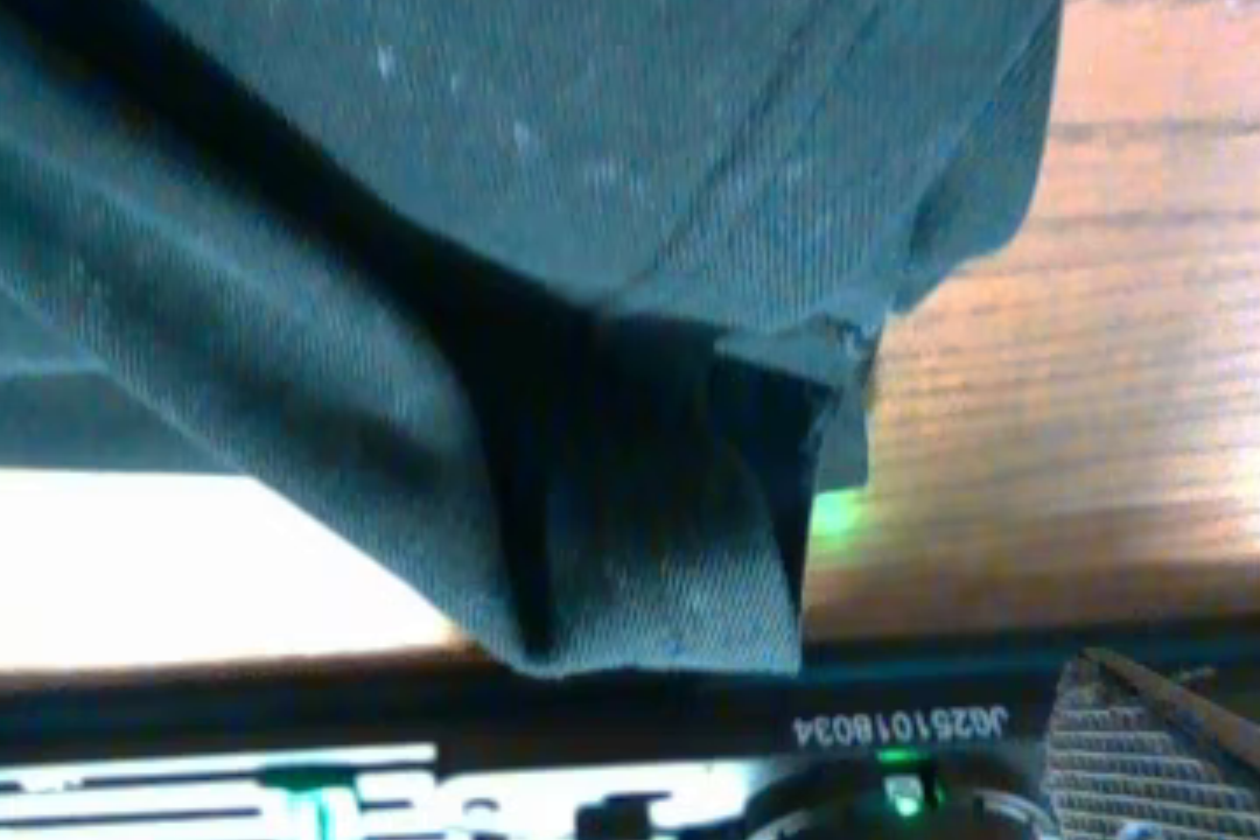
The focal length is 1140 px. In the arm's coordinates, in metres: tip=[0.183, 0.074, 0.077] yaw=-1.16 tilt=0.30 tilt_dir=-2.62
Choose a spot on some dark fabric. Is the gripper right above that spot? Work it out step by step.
Dark fabric: at (344, 106)
Going straight down, the gripper lands at: (465, 283)
Error right in the image ≈ -0.013 m
Error up in the image ≈ 0.026 m
Image right, in the arm's axes = (cos(yaw), sin(yaw)) = (cos(-1.16), sin(-1.16)) = (0.399, -0.917)
Image up, in the arm's axes = (-sin(yaw), cos(yaw)) = (0.917, 0.399)
Move = error right × image right + error up × image up = -0.013 × (0.399, -0.917) + 0.026 × (0.917, 0.399) = (0.019, 0.022) m
Target = tip + move = (0.183, 0.074) + (0.019, 0.022) = (0.202, 0.096) m
Distance to move = √(0.019² + 0.022²) = 0.029 m
Lined up (within 0.02 m)? 0.029 ≥ 0.02, so no
